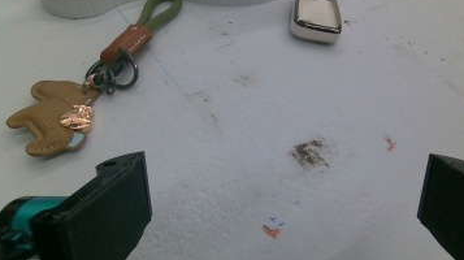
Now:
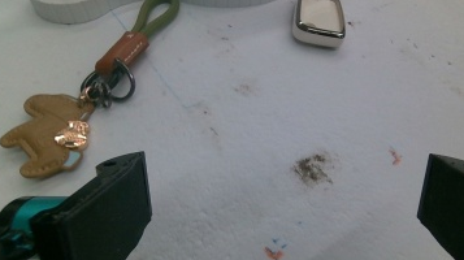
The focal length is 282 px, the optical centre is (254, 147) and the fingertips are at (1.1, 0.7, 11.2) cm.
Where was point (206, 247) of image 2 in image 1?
[205, 224]
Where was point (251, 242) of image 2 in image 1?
[249, 220]
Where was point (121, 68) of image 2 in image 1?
[126, 57]
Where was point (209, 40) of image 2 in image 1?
[211, 35]
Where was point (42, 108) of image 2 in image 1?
[48, 93]
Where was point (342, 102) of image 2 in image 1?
[338, 92]
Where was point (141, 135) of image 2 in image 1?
[143, 120]
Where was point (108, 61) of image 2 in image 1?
[113, 50]
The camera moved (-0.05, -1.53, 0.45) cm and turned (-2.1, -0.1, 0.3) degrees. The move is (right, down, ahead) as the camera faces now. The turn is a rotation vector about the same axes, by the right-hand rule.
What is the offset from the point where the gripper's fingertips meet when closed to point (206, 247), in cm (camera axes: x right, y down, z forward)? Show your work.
Same point in image 1: (205, 224)
Lens distortion: small
With the camera's turn undone = (205, 224) rotated by (2.1, 0.1, -0.3) degrees = (206, 213)
Parallax in y = 213 − 247 = -34 px
Pixels from centre = 213 − 147 = 66 px
Depth = (focal length × move down − pixels from centre × move ahead) / parallax = (282 × (-1.53) − 66 × 0.45) / (-34) = (-431.46 − 29.7) / (-34) = -461.16 / (-34) = 13.6 cm
Right of the camera = (x − centre x) × depth / focal length = (206 − 254) × 13.6 / 282 = -2.3 cm
Down from the camera = (y − centre y) × depth / focal length = (247 − 147) × 13.6 / 282 = 4.8 cm
Offset = (right, down, depth) − fingertips = (-2.3, 4.8, 13.6) − (1.1, 0.7, 11.2) = (-3.4, 4.1, 2.4) cm
Between the fingers? no
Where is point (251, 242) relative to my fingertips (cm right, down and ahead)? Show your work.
Same point in image 1: (249, 220)
Lens distortion: small
With the camera's turn undone = (249, 220) rotated by (2.1, 0.1, -0.3) degrees = (250, 209)
Parallax in y = 209 − 242 = -33 px
Pixels from centre = 209 − 147 = 62 px
Depth = (focal length × move down − pixels from centre × move ahead) / parallax = (282 × (-1.53) − 62 × 0.45) / (-33) = (-431.46 − 27.9) / (-33) = -459.36 / (-33) = 13.9 cm
Right of the camera = (x − centre x) × depth / focal length = (251 − 254) × 13.9 / 282 = -0.1 cm
Down from the camera = (y − centre y) × depth / focal length = (242 − 147) × 13.9 / 282 = 4.7 cm
Offset = (right, down, depth) − fingertips = (-0.1, 4.7, 13.9) − (1.1, 0.7, 11.2) = (-1.2, 4.0, 2.7) cm
Between the fingers? no
